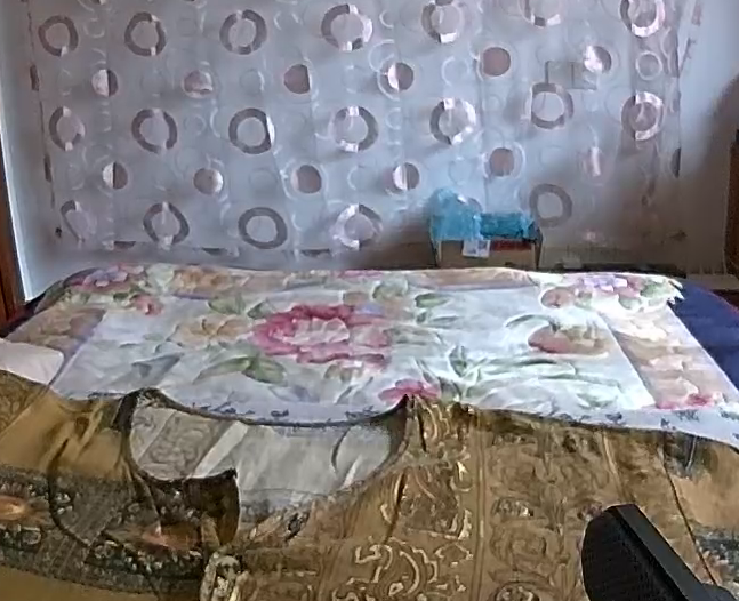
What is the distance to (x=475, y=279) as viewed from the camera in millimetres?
1477

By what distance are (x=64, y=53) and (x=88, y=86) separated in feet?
0.466

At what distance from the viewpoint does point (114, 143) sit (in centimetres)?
210.3

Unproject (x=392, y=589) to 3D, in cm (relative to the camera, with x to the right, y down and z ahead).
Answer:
(1.2, 12.6, 29.5)

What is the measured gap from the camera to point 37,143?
6.928 feet

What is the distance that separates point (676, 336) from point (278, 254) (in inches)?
51.56

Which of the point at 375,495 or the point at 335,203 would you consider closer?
the point at 375,495

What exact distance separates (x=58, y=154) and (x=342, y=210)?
0.946 m

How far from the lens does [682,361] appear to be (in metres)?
1.110

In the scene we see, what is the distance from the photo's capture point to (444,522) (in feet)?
1.114

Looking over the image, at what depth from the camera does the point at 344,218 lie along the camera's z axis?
2144 millimetres

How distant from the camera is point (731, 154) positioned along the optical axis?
200.9 cm

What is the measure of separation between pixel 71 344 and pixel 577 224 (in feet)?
5.003

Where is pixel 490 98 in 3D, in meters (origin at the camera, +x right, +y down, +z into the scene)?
(0.364, -0.589, 2.012)

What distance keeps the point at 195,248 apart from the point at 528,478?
1938 millimetres

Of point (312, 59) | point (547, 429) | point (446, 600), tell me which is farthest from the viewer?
point (312, 59)

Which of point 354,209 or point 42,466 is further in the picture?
point 354,209

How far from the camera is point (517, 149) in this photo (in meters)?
2.053

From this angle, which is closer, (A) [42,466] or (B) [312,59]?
(A) [42,466]

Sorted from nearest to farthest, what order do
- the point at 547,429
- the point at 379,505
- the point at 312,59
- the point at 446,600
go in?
the point at 446,600, the point at 379,505, the point at 547,429, the point at 312,59

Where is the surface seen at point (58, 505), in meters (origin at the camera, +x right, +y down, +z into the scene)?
(-0.168, 0.113, 0.349)

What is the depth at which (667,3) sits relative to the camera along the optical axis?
1869mm

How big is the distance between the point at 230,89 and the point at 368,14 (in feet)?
1.544
